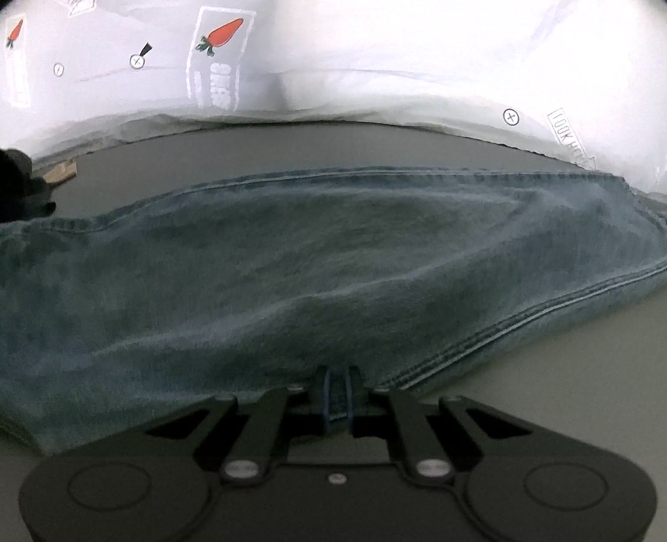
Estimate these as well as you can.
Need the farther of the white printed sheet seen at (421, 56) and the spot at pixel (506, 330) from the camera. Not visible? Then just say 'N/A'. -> white printed sheet seen at (421, 56)
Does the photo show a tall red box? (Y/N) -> N
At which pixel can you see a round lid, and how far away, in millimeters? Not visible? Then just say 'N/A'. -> N/A
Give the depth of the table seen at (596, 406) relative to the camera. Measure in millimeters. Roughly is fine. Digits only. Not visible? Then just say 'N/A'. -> 162
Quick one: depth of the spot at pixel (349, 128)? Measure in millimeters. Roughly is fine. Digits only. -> 462
